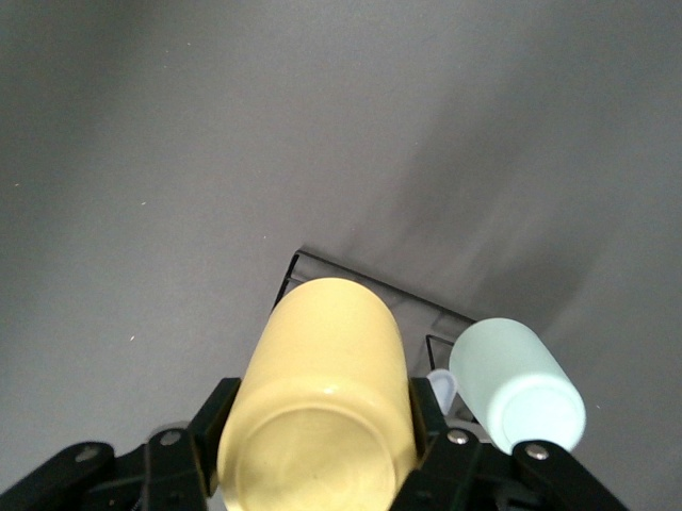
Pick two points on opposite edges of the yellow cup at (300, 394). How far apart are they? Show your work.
Real size ≈ 5.5 cm
Endpoints: (238, 394), (407, 394)
Size in the image = 407 - 238 = 169 px
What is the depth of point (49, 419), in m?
0.409
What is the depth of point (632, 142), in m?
0.360
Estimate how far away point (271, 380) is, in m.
0.125
